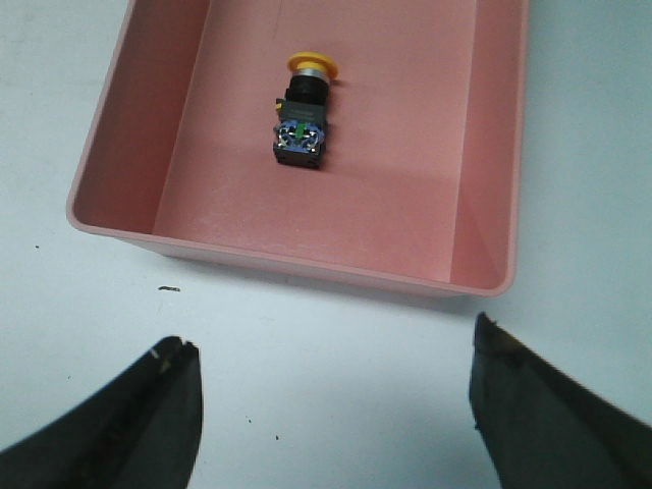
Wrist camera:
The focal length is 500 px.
- What's the distance to pixel (x=348, y=307) from the camera position? Tell me briefly.
- The distance between the lens and pixel (x=348, y=307) is 35.4 centimeters.
- Of the two, pixel (x=511, y=214) and pixel (x=378, y=220), which is closest to the camera? Tell me briefly.
- Looking at pixel (x=511, y=214) and pixel (x=378, y=220), what sits nearer the lens is pixel (x=511, y=214).
- Quick one: depth of pixel (x=55, y=334)? Tell me briefly.
- In this image, the depth of pixel (x=55, y=334) is roughly 35.1 centimeters.
- Estimate depth: pixel (x=334, y=75). Tell me briefly.
- The estimated depth of pixel (x=334, y=75) from the camera is 37.9 centimeters.
- Pixel (x=471, y=133) is how far from pixel (x=348, y=307)? Tell me briefly.
- Between pixel (x=348, y=307) and pixel (x=471, y=133), the distance is 15.5 centimeters.
- How far is pixel (x=312, y=65) away from pixel (x=511, y=214)? Tell me briefly.
- Straight-line distance, pixel (x=312, y=65) to pixel (x=511, y=214): 18.3 centimeters.
- Work out how far pixel (x=312, y=65) is from the camera's viewpoint. Tell me briefly.
- The z-distance from the camera to pixel (x=312, y=65) is 36.3 centimeters.
- Depth reading at pixel (x=471, y=133)? Tell me briefly.
- Relative to the camera, pixel (x=471, y=133) sits at a depth of 36.9 centimeters.
